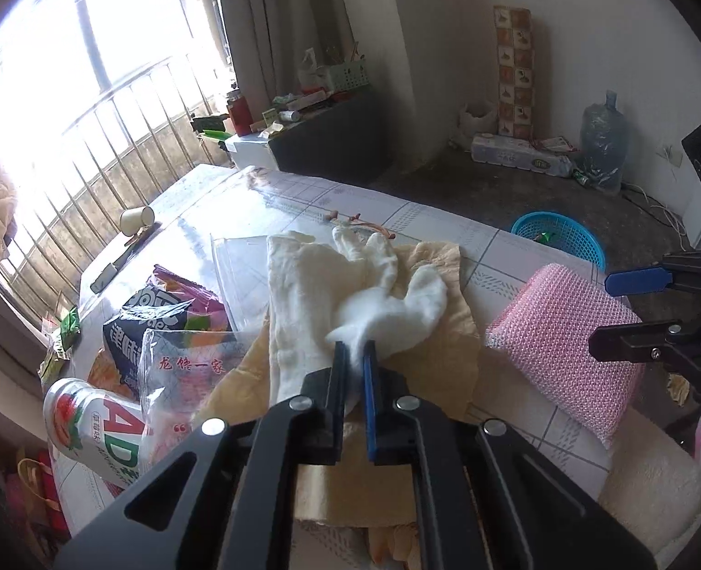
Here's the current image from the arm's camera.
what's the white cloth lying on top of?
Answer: The white cloth is on top of a tan cloth on the table.
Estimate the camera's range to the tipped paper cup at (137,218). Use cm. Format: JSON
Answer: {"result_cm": 53.3}
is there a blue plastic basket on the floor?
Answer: Yes, there's a blue basket on the floor behind the table.
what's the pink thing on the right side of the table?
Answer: a pink textured sponge or scrubbing pad
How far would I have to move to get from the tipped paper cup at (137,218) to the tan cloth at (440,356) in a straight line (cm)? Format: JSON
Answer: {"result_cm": 72.2}
